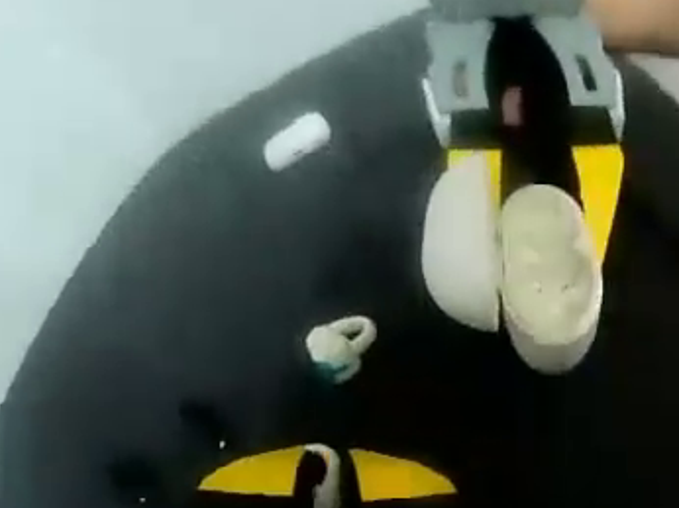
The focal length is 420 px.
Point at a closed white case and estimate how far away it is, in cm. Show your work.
Location: (297, 140)
Endpoints: (266, 161), (326, 120)
Span in the image = √((326 - 266)² + (161 - 120)²) = 73 px
True span ≈ 6.1 cm
Depth = focal length · true span / span in the image = 420 · 6.1 / 73 = 35.1 cm
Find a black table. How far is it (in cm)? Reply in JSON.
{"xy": [177, 287], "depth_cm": 29.9}
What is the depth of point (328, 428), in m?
0.147
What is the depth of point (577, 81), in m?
0.141
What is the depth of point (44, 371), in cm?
36.0
